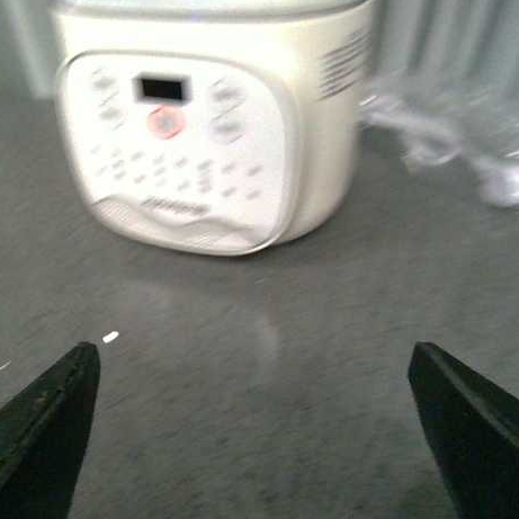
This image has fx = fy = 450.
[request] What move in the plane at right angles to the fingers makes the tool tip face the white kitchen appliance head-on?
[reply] 0.8 cm to the left; 2.7 cm up
